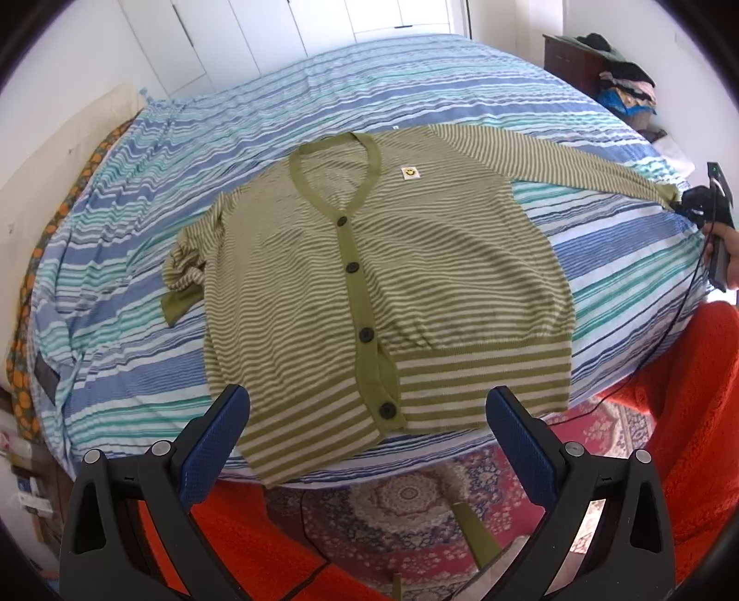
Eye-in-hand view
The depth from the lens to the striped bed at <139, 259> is 47.0cm.
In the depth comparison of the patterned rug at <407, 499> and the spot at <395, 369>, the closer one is the spot at <395, 369>.
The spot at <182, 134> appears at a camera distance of 79.9cm.
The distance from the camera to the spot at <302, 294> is 32.0cm.
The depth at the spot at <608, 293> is 23.2cm.
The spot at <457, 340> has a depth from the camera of 25.6cm.
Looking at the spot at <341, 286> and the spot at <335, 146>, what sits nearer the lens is the spot at <341, 286>.
